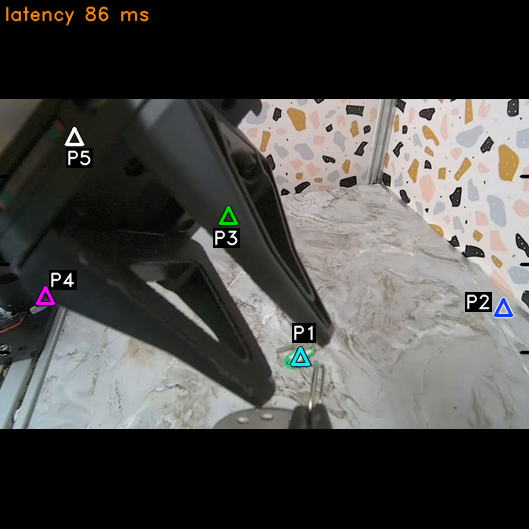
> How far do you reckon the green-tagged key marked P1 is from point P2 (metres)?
0.371 m
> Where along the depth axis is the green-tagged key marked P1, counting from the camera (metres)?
0.422 m
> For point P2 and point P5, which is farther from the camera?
point P2
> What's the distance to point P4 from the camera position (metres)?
0.097 m
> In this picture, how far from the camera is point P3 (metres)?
0.086 m
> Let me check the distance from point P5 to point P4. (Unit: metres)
0.043 m
